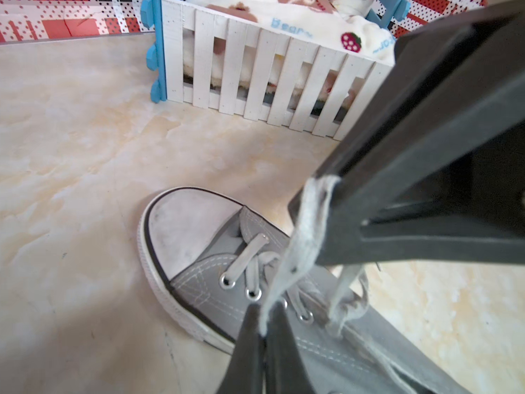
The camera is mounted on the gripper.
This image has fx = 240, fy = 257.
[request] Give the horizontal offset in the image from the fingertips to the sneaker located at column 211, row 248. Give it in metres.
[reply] 0.032 m left
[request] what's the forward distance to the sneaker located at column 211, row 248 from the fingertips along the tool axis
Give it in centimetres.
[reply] 5.2 cm
